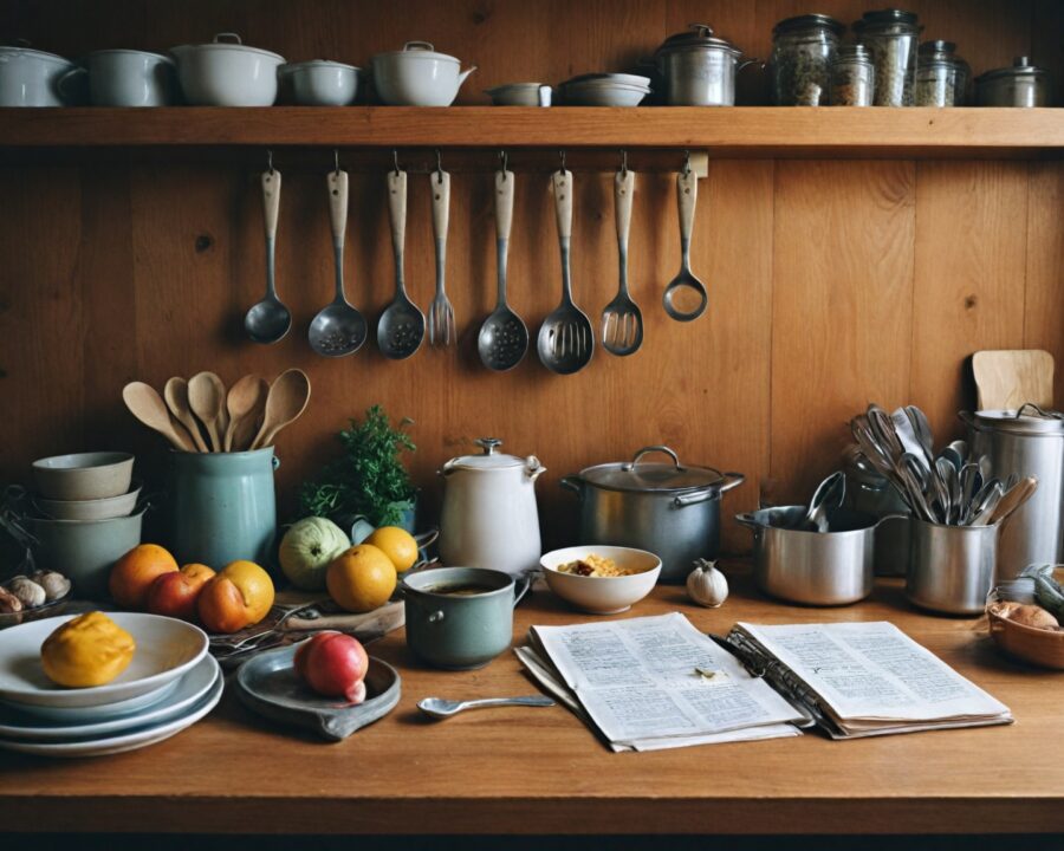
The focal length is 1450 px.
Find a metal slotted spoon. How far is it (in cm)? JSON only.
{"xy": [566, 319], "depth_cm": 212.6}
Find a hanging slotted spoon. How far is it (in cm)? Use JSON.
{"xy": [503, 319], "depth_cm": 212.5}
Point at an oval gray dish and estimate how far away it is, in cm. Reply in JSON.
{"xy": [307, 706], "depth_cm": 158.1}
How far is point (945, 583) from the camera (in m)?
1.874
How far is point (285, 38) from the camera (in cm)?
208.2
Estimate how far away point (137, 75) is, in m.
1.951
